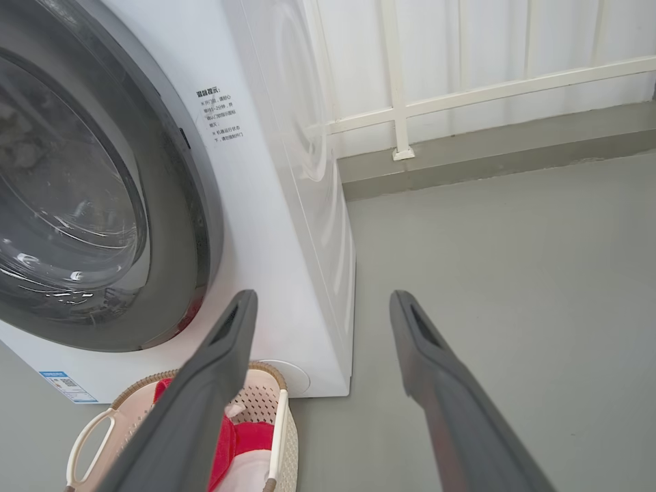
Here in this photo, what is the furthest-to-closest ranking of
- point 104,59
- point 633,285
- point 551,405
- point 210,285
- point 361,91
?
point 361,91
point 633,285
point 551,405
point 210,285
point 104,59

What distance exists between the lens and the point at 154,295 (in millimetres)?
392

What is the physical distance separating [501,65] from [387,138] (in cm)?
40.6

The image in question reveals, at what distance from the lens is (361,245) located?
3.060ft

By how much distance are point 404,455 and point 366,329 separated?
0.805 feet

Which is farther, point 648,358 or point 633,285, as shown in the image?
point 633,285

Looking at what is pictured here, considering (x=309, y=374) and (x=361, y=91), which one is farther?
(x=361, y=91)

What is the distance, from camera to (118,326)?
43.6cm

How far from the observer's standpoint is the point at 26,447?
62.4cm

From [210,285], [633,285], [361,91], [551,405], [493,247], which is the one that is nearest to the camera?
[210,285]

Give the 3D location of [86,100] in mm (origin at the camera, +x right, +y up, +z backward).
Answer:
(-209, 126, -273)

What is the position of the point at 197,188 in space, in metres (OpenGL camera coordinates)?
(-0.122, 0.053, -0.304)

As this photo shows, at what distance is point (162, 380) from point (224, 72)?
1.480 ft

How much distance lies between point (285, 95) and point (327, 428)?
1.615 ft

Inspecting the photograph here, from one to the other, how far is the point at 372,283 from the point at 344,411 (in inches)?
12.29

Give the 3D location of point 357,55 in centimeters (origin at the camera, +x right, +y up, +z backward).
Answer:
(9.1, 59.5, -103.6)

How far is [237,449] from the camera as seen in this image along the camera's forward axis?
0.46m

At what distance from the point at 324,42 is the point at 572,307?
95.3 centimetres

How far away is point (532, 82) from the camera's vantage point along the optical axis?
3.349 feet

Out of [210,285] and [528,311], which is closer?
[210,285]

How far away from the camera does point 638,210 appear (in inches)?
30.27

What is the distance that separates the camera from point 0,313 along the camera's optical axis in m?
0.45

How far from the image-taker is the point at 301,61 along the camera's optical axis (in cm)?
50.3
